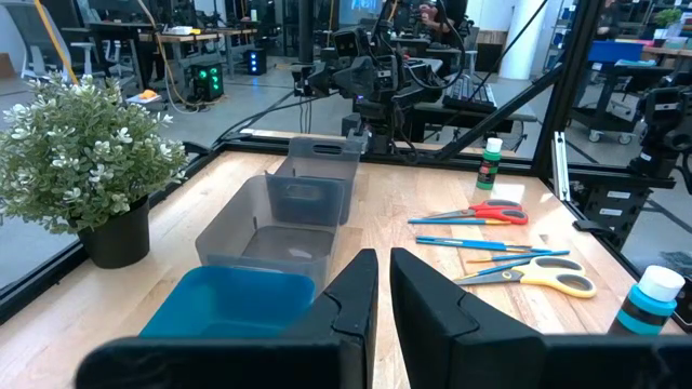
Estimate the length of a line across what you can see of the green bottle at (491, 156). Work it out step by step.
True span ≈ 9.8 cm
Edges: (483, 188), (496, 139)
Span in the image = √((496 - 483)² + (188 - 139)²) = 51 px
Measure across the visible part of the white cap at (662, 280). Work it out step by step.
True span ≈ 2.9 cm
Edges: (653, 298), (668, 269)
Span in the image = √((668 - 653)² + (298 - 269)²) = 33 px
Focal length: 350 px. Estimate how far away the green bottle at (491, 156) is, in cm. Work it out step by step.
Depth = focal length · true span / span in the image = 350 · 9.8 / 51 = 67.3 cm
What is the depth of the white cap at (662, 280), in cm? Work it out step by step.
Depth = focal length · true span / span in the image = 350 · 2.9 / 33 = 30.8 cm
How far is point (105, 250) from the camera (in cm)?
41.6
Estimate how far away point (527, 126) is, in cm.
100.2
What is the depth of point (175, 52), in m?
3.853
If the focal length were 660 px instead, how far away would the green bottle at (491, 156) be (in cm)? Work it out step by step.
Depth = focal length · true span / span in the image = 660 · 9.8 / 51 = 126.8 cm
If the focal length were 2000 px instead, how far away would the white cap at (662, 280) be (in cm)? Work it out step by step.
Depth = focal length · true span / span in the image = 2000 · 2.9 / 33 = 175.8 cm
